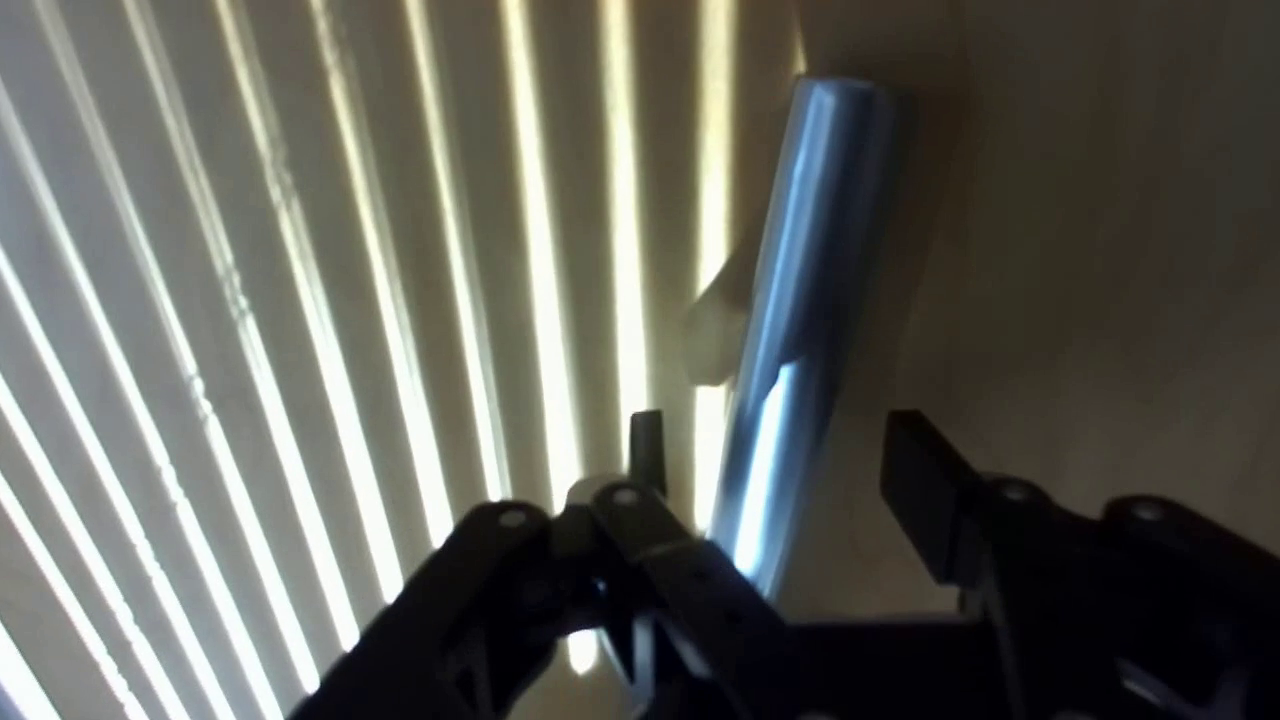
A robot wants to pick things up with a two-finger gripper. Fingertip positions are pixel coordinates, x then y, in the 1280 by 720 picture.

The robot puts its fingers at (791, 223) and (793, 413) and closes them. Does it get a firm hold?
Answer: No

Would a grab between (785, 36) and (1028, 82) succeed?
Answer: No

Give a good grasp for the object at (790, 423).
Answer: [[689, 308], [896, 341]]

